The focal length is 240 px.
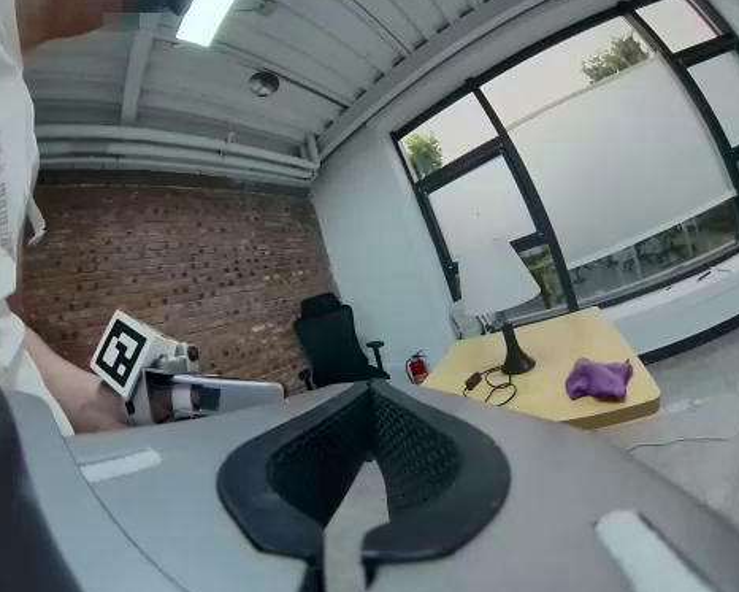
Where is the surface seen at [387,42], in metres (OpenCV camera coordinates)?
(0.145, -1.998, 1.289)

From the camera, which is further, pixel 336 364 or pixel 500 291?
pixel 336 364

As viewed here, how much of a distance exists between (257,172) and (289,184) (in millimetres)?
493

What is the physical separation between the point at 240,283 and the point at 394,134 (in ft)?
6.835

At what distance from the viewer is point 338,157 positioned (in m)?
2.323

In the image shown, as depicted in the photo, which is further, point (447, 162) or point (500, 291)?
point (447, 162)

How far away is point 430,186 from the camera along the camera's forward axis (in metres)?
2.028

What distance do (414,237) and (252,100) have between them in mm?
1856

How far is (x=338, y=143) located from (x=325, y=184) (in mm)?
487

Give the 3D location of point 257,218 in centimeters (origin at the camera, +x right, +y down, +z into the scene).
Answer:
(-108.6, -73.1, 211.3)

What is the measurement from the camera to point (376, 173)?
207.4cm

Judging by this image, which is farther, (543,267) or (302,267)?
(302,267)

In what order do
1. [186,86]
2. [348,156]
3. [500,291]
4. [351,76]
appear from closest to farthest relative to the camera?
[500,291], [186,86], [351,76], [348,156]

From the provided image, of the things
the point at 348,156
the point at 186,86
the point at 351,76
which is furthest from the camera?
the point at 348,156

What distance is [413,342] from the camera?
218.1 centimetres

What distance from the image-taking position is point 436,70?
145.4 cm

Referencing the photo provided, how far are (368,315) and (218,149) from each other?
2070 millimetres

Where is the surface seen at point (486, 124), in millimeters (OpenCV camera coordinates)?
(1018, -1452, 1632)

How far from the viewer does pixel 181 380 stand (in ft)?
0.625

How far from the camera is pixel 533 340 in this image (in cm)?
73.0

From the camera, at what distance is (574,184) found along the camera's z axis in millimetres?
1354

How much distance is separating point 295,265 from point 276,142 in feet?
4.493

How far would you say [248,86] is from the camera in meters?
1.369
